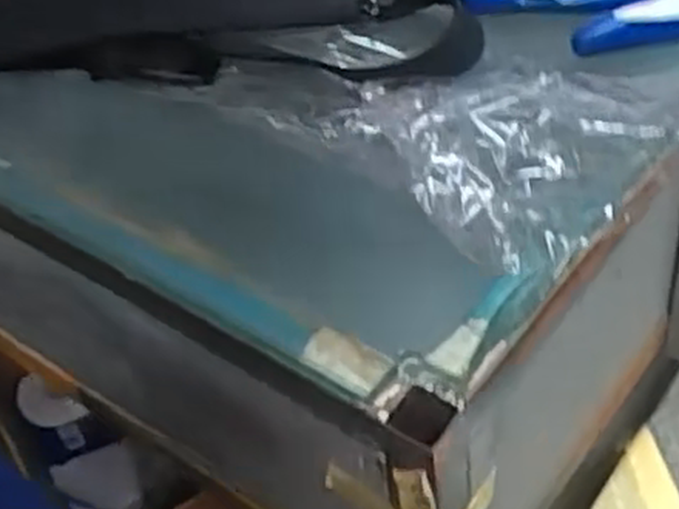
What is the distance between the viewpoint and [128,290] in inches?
18.56

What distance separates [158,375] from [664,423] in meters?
0.33

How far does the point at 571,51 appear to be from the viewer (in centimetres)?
52.5

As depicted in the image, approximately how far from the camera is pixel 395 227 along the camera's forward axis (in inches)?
20.22

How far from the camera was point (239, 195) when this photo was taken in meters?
0.52

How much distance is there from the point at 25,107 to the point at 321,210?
0.19 metres

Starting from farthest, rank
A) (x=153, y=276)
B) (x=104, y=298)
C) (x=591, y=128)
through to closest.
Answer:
(x=104, y=298) → (x=153, y=276) → (x=591, y=128)

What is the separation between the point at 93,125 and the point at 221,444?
19.1 cm

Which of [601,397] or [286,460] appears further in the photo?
[601,397]

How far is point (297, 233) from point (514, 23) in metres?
0.18

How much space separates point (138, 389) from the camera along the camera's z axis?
1.846 ft

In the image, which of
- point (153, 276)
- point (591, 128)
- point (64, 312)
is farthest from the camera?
point (64, 312)

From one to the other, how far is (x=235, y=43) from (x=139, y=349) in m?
0.17

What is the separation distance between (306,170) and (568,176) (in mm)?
161

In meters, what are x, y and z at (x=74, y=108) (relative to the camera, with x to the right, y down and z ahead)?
(-0.151, -0.083, 0.556)

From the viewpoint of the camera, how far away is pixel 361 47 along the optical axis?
0.55 metres

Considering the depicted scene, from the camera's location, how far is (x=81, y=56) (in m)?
0.56

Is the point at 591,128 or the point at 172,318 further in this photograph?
the point at 172,318

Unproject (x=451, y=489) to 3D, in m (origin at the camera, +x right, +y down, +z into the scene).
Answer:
(0.047, 0.100, 0.417)

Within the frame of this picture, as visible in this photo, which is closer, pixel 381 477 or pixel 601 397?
pixel 381 477

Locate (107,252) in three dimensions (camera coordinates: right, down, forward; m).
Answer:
(-0.112, -0.001, 0.472)

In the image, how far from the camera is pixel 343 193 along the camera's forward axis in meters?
0.51

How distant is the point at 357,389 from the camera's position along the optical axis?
393 mm
